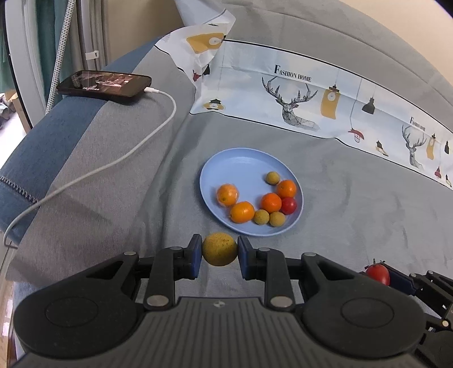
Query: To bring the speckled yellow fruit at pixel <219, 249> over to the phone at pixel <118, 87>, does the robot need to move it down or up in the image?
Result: up
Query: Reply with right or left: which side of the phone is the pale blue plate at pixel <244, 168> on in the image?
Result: right
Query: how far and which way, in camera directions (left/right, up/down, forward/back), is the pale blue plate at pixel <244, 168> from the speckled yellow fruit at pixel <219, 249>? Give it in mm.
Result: 48 to the right, then 80 up, then 295 forward
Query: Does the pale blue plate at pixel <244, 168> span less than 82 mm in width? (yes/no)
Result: No
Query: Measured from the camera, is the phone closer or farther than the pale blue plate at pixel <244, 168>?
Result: closer
